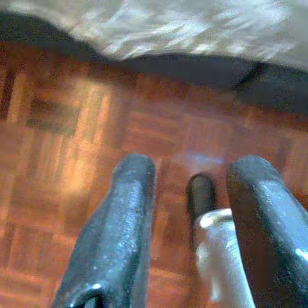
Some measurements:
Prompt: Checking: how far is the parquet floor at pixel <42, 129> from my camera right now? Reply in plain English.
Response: Maybe 71.9 centimeters.

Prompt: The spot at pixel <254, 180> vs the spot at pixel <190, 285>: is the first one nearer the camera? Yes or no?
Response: Yes.

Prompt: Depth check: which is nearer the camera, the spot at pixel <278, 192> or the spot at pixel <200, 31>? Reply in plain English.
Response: The spot at pixel <278, 192> is nearer the lens.

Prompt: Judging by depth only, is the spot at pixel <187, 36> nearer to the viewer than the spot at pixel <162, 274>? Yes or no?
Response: Yes.

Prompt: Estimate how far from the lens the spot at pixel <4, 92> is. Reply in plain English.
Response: Around 73.0 centimeters.

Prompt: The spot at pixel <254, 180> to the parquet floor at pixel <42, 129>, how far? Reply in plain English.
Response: Best guess: 72.7 centimeters.

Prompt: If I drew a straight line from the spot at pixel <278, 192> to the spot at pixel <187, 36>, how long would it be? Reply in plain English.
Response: Straight line: 29.9 centimeters.

